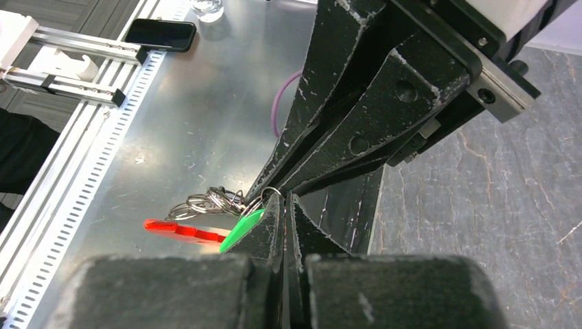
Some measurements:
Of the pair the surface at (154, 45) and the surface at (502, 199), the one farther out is the surface at (154, 45).
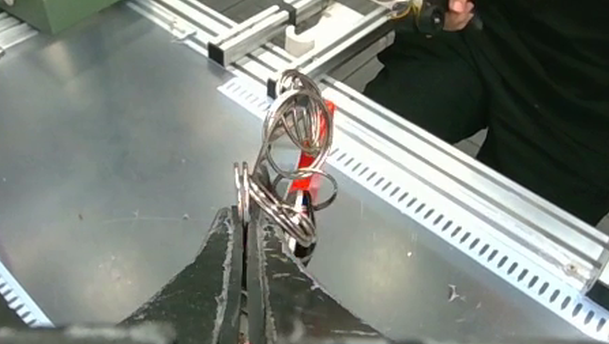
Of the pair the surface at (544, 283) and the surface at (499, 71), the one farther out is the surface at (499, 71).
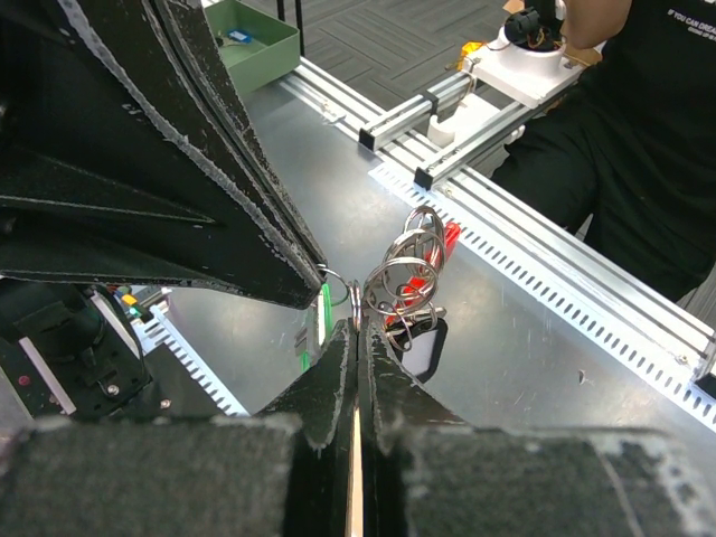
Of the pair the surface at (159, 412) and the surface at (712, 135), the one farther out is the surface at (712, 135).
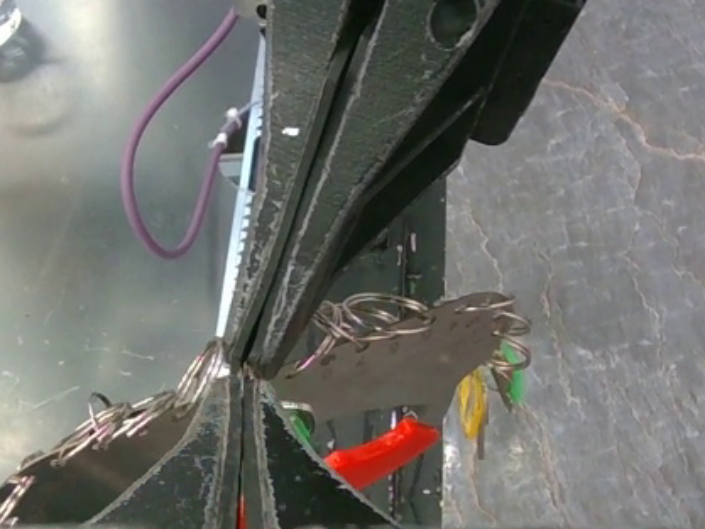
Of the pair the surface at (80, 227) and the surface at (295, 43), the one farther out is the surface at (80, 227).
